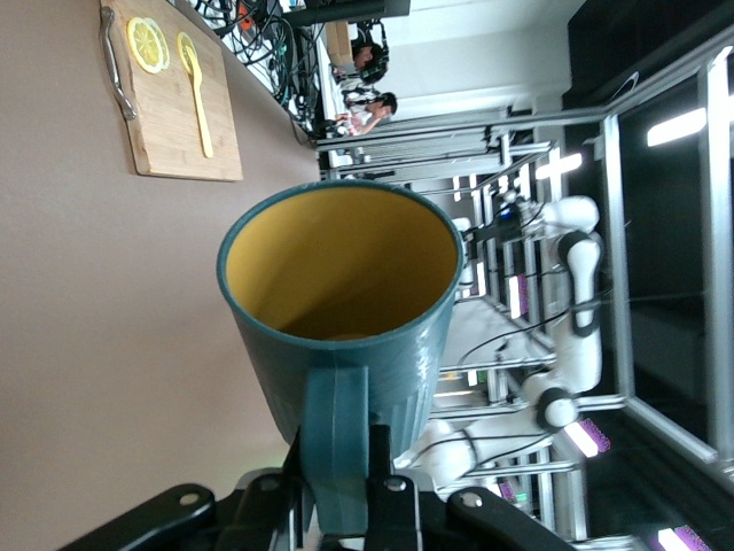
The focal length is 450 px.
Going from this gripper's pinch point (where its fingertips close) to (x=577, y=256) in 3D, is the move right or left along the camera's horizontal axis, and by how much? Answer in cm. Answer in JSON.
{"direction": "right", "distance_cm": 47.8}

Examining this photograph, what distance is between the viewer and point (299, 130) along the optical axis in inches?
57.63

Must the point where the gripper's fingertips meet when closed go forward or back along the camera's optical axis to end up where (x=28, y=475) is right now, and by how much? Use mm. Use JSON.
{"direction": "forward", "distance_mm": 172}

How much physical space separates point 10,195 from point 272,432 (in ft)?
2.217

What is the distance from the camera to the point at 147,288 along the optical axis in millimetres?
514

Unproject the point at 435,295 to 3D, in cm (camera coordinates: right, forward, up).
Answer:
(2.5, 17.5, -0.6)

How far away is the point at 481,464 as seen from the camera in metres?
1.047

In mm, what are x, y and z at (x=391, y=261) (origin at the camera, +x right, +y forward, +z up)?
(9, 189, 8)

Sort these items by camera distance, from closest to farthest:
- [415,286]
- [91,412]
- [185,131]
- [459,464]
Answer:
[415,286], [91,412], [185,131], [459,464]

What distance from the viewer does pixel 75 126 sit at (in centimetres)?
42.3

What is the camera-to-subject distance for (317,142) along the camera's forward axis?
1.655m

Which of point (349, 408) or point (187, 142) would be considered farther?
point (187, 142)

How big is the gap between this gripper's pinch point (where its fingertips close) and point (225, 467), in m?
0.590

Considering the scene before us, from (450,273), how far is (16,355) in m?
0.351

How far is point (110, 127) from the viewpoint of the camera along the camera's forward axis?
47.6 centimetres

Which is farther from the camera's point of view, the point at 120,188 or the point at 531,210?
the point at 531,210

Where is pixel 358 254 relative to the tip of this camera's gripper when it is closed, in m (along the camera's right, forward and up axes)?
(0.005, 0.027, 0.073)

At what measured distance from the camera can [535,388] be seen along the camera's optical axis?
3.566 feet

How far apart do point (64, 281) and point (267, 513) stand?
0.382 m

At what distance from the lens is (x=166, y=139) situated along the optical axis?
56.1cm

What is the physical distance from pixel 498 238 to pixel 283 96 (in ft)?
2.358

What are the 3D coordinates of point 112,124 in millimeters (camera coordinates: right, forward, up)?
(-280, 479, 169)

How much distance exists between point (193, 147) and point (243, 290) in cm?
55.4

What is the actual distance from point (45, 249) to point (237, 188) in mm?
495

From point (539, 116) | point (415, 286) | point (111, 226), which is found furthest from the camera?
point (539, 116)

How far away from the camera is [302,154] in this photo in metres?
1.469

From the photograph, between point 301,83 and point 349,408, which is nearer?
point 349,408
